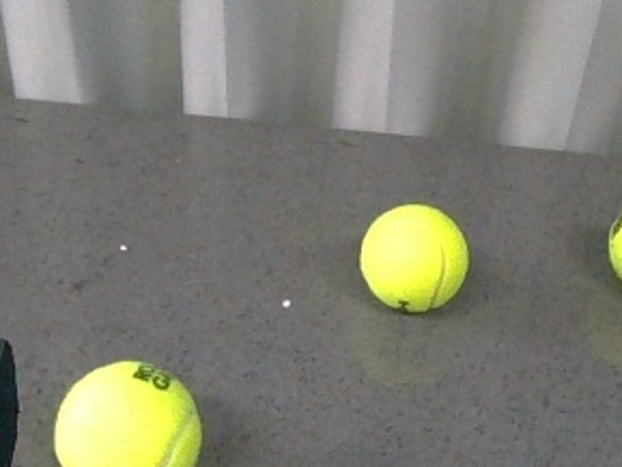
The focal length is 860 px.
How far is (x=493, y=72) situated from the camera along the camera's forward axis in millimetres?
723

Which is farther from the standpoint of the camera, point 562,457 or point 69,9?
point 69,9

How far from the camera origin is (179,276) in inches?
21.95

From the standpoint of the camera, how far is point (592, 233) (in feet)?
2.108

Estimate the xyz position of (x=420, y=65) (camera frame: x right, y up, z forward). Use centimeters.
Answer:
(9.0, 13.9, 70.7)

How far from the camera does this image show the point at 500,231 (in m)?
0.635

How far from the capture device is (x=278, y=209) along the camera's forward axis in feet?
2.091

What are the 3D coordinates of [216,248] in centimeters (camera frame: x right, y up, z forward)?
(-6.5, -1.0, 58.7)

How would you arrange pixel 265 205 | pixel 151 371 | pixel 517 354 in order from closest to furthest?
pixel 151 371
pixel 517 354
pixel 265 205

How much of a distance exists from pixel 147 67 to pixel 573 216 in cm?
38.3

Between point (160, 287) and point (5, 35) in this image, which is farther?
point (5, 35)

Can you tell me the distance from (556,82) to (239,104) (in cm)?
26.5

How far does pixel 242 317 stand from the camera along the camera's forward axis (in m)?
0.527

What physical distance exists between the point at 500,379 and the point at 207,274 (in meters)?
0.195

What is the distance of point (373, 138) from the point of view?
746 millimetres

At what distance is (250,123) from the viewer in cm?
75.4

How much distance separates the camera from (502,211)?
660 mm

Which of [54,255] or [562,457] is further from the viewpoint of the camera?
[54,255]

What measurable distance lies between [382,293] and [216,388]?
4.69 inches

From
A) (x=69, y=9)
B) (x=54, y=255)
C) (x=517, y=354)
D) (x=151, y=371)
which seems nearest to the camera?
(x=151, y=371)

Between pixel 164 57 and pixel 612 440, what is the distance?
480mm

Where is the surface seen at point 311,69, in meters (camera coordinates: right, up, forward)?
(0.000, 0.140, 0.731)

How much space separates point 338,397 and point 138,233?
0.200 meters
